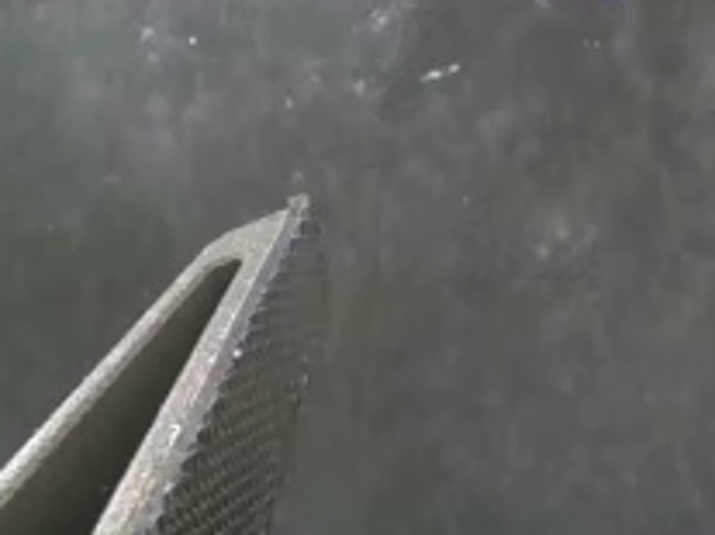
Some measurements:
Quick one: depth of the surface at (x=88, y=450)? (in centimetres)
approx. 10.8 centimetres
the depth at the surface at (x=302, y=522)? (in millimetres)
approx. 298 millimetres
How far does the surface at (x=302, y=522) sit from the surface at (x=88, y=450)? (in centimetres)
approx. 19.7 centimetres
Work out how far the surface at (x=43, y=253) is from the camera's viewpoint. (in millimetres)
approx. 375 millimetres
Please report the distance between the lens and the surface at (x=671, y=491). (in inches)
approx. 10.0 inches
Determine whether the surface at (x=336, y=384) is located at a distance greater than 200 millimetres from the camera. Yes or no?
yes
